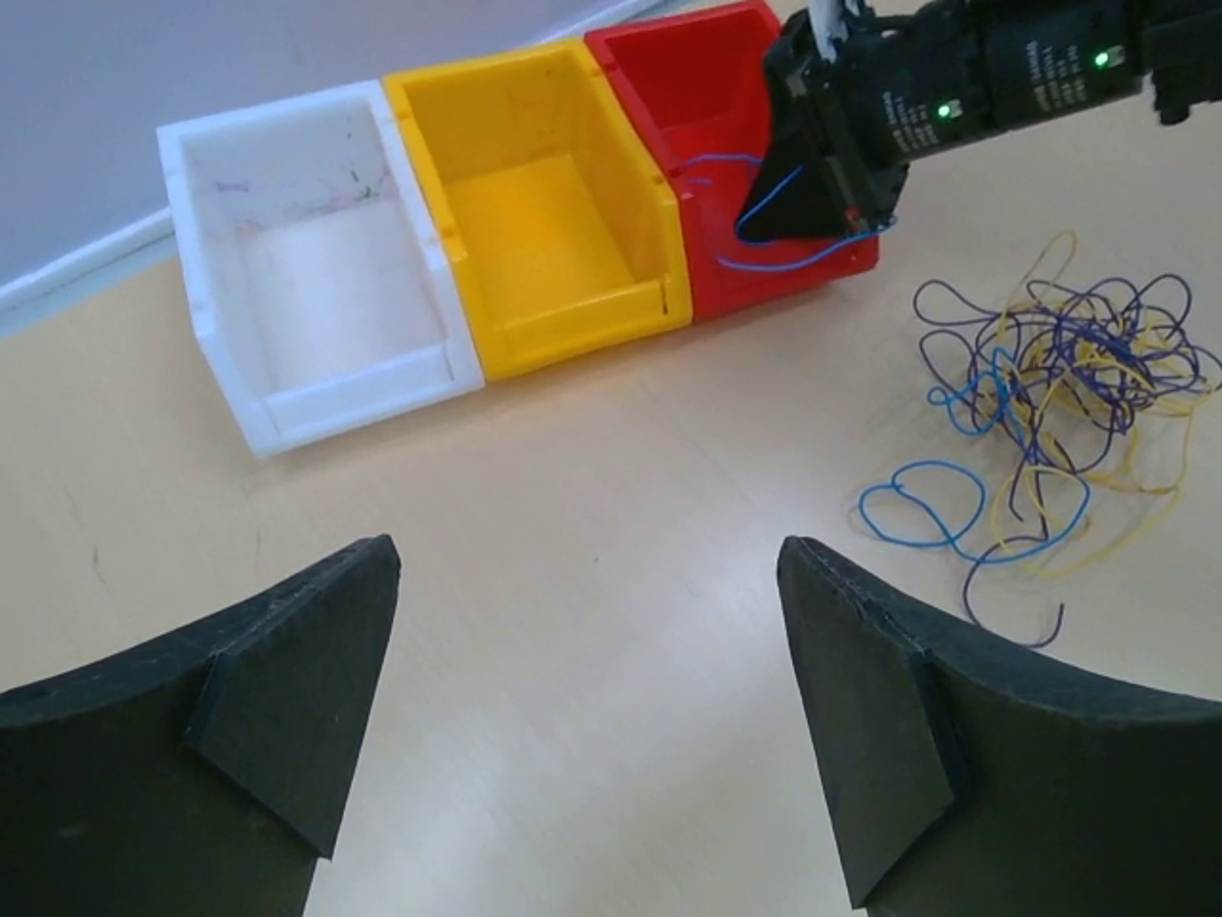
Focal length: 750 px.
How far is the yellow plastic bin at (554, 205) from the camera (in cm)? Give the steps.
Actual span ≈ 18.0 cm
Opposite edges: (500, 55), (601, 346)
Apparent span = √((601 - 500)² + (346 - 55)²) = 308 px
Distance = focal length × actual span / apparent span = 750 × 18.0 / 308 = 43.8 cm
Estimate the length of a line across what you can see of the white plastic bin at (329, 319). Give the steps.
Actual span ≈ 12.3 cm
Opposite edges: (189, 299), (433, 223)
Apparent span = √((433 - 189)² + (299 - 223)²) = 256 px
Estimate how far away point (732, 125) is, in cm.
48.6
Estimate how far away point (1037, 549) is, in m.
0.40
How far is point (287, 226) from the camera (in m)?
0.46
